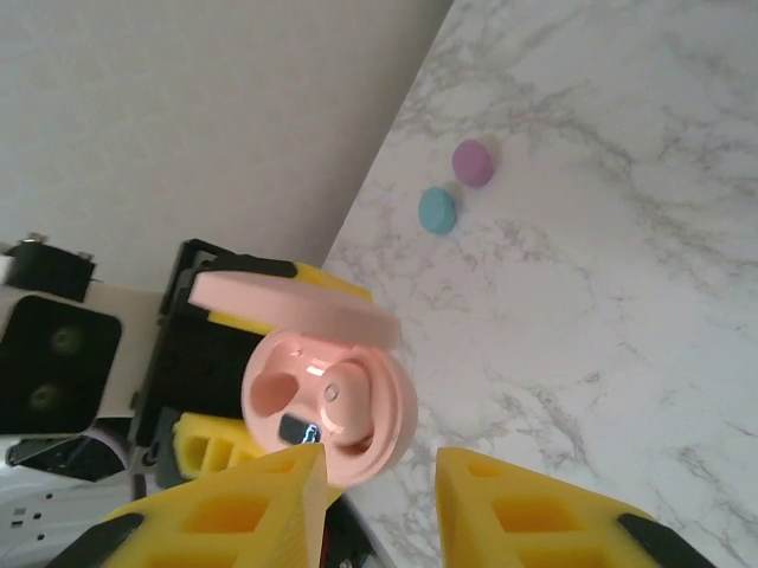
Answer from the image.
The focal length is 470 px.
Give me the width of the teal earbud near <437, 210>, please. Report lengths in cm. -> Probably around 4.7cm.
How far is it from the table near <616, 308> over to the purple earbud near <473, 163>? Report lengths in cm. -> It's about 23.4cm.
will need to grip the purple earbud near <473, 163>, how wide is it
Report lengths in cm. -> About 4.4cm, judging by the image.
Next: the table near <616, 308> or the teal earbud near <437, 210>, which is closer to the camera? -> The closer one is the table.
